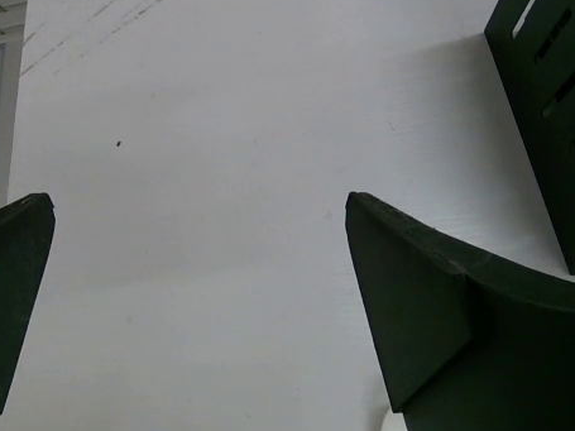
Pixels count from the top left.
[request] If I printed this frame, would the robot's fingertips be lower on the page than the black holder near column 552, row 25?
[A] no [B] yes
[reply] [B] yes
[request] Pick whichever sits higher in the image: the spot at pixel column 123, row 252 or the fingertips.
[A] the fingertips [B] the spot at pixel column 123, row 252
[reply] [A] the fingertips
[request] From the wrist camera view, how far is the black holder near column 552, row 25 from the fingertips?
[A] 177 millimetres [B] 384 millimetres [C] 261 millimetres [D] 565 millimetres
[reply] [C] 261 millimetres
